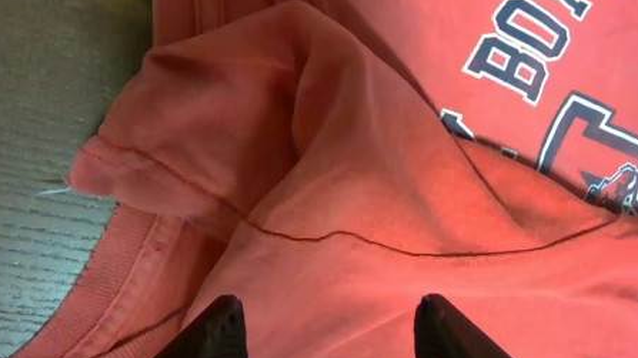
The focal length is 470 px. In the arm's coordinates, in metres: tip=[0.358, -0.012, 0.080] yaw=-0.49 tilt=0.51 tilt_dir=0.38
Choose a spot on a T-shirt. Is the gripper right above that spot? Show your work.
T-shirt: at (314, 206)
Going straight down, the gripper lands at: (266, 243)
Gap right in the picture ≈ 0.015 m
Gap up in the picture ≈ 0.012 m
Picture right, in the arm's axes = (cos(yaw), sin(yaw)) = (cos(-0.49), sin(-0.49)) = (0.882, -0.471)
Picture up, in the arm's axes = (-sin(yaw), cos(yaw)) = (0.471, 0.882)
Move = gap right * picture right + gap up * picture up = 0.015 * (0.882, -0.471) + 0.012 * (0.471, 0.882) = (0.019, 0.004) m
Target = tip + move = (0.358, -0.012) + (0.019, 0.004) = (0.377, -0.008) m
Distance to move = sqrt(0.019^2 + 0.004^2) = 0.019 m
Lined up (within 0.02 m)? 0.019 < 0.02, so yes
